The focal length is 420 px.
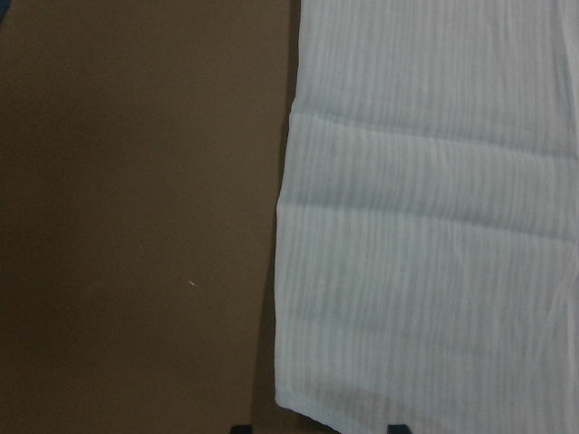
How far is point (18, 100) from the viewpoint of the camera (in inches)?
7.40

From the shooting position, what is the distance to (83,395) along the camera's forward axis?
0.167 m

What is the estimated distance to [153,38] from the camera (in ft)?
0.661

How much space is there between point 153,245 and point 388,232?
105mm

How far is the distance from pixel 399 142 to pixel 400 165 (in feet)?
0.039

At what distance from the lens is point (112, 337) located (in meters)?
0.173

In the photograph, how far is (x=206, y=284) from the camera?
7.16 inches

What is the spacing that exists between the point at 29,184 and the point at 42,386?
8.3 centimetres

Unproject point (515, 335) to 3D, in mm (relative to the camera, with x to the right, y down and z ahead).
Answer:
(103, 54, 192)

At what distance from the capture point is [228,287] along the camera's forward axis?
183mm

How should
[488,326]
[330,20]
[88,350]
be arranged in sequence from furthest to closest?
[330,20] → [488,326] → [88,350]

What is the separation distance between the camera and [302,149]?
0.198 metres

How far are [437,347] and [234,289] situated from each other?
0.093 metres

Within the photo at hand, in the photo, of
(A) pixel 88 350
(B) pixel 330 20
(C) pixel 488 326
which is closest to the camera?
(A) pixel 88 350

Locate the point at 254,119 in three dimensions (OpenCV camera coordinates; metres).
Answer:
(-0.017, -0.046, 0.199)

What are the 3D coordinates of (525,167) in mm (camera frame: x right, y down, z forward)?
(117, -25, 209)

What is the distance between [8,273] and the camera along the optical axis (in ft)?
0.567

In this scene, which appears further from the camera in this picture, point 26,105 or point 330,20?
point 330,20

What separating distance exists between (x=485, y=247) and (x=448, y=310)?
3.6 cm

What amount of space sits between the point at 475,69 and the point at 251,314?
16.7 centimetres

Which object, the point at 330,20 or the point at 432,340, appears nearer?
the point at 432,340

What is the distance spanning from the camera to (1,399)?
0.164 metres

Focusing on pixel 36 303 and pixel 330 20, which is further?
pixel 330 20
